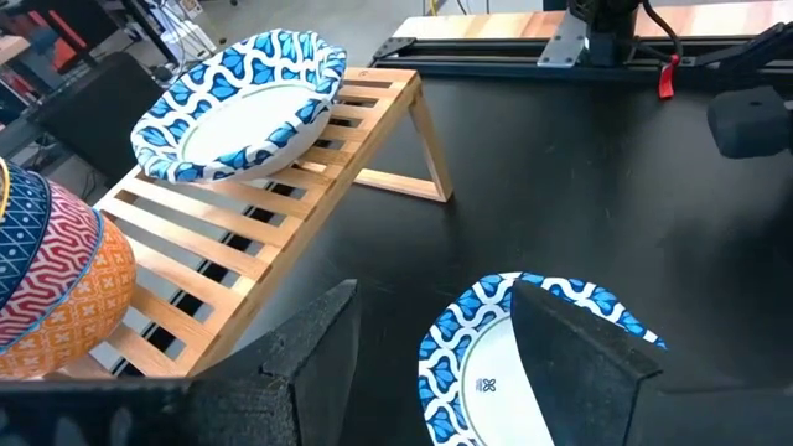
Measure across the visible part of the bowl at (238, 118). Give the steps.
True span ≈ 17.9 cm
Edges: (143, 171), (345, 56)
Span in the image = √((345 − 143)² + (171 − 56)²) = 232 px
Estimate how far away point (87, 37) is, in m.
2.639
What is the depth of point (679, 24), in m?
0.538
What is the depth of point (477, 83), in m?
0.610
